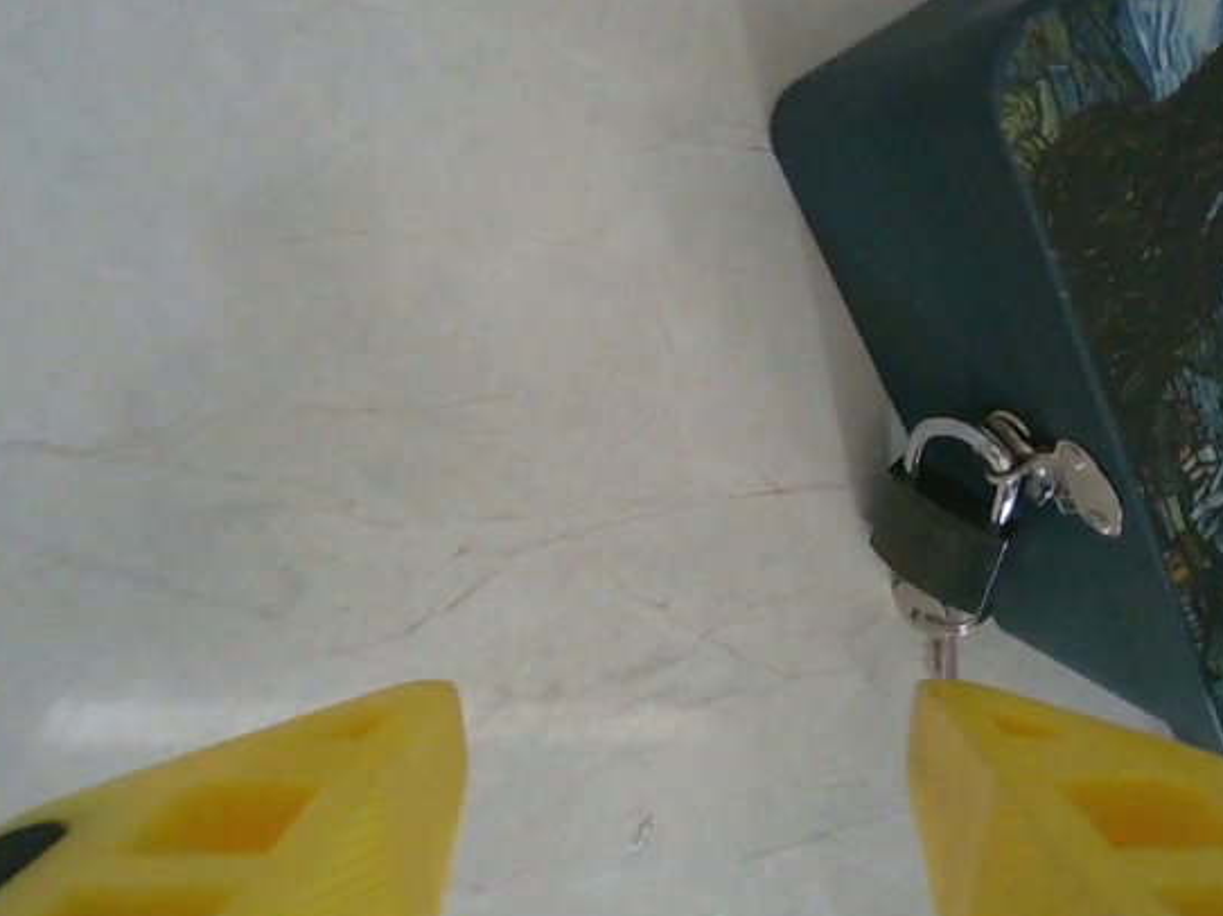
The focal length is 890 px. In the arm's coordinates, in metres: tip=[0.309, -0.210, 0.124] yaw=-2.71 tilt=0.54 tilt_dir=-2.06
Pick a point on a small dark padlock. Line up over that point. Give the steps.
Small dark padlock: pixel (946, 526)
Where the gripper would land: (471, 499)
Error right in the picture: about 0.099 m
Error up in the picture: about -0.010 m
Picture right, in the arm's axes = (cos(yaw), sin(yaw)) = (cos(-2.71), sin(-2.71)) = (-0.908, -0.418)
Picture up, in the arm's axes = (-sin(yaw), cos(yaw)) = (0.418, -0.908)
Move = error right * picture right + error up * picture up = 0.099 * (-0.908, -0.418) + (-0.010) * (0.418, -0.908) = (-0.094, -0.032) m
Target = tip + move = (0.309, -0.210) + (-0.094, -0.032) = (0.215, -0.242) m
Length of the move = sqrt((-0.094)^2 + (-0.032)^2) = 0.099 m
Lined up before the move (within 0.02 m)? 0.099 >= 0.02, so no
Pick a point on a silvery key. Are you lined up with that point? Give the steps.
Silvery key: pixel (944, 632)
Where the gripper would land: (471, 499)
Error right in the picture: about 0.116 m
Error up in the picture: about -0.046 m
Picture right, in the arm's axes = (cos(yaw), sin(yaw)) = (cos(-2.71), sin(-2.71)) = (-0.908, -0.418)
Picture up, in the arm's axes = (-sin(yaw), cos(yaw)) = (0.418, -0.908)
Move = error right * picture right + error up * picture up = 0.116 * (-0.908, -0.418) + (-0.046) * (0.418, -0.908) = (-0.125, -0.007) m
Target = tip + move = (0.309, -0.210) + (-0.125, -0.007) = (0.184, -0.217) m
Length of the move = sqrt((-0.125)^2 + (-0.007)^2) = 0.125 m
Lined up (within 0.02 m)? 0.125 >= 0.02, so no
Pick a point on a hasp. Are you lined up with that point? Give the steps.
Hasp: pixel (1079, 483)
Where the gripper would land: (471, 499)
Error right in the picture: about 0.100 m
Error up in the picture: about 0.007 m
Picture right, in the arm's axes = (cos(yaw), sin(yaw)) = (cos(-2.71), sin(-2.71)) = (-0.908, -0.418)
Picture up, in the arm's axes = (-sin(yaw), cos(yaw)) = (0.418, -0.908)
Move = error right * picture right + error up * picture up = 0.100 * (-0.908, -0.418) + 0.007 * (0.418, -0.908) = (-0.088, -0.048) m
Target = tip + move = (0.309, -0.210) + (-0.088, -0.048) = (0.221, -0.258) m
Length of the move = sqrt((-0.088)^2 + (-0.048)^2) = 0.100 m
Lined up (within 0.02 m)? 0.100 >= 0.02, so no
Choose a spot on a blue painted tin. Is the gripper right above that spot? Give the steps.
Blue painted tin: pixel (1190, 278)
Where the gripper would land: (471, 499)
Error right in the picture: about 0.108 m
Error up in the picture: about 0.045 m
Picture right, in the arm's axes = (cos(yaw), sin(yaw)) = (cos(-2.71), sin(-2.71)) = (-0.908, -0.418)
Picture up, in the arm's axes = (-sin(yaw), cos(yaw)) = (0.418, -0.908)
Move = error right * picture right + error up * picture up = 0.108 * (-0.908, -0.418) + 0.045 * (0.418, -0.908) = (-0.079, -0.086) m
Target = tip + move = (0.309, -0.210) + (-0.079, -0.086) = (0.230, -0.296) m
Length of the move = sqrt((-0.079)^2 + (-0.086)^2) = 0.117 m
Lined up (within 0.02 m)? 0.117 >= 0.02, so no
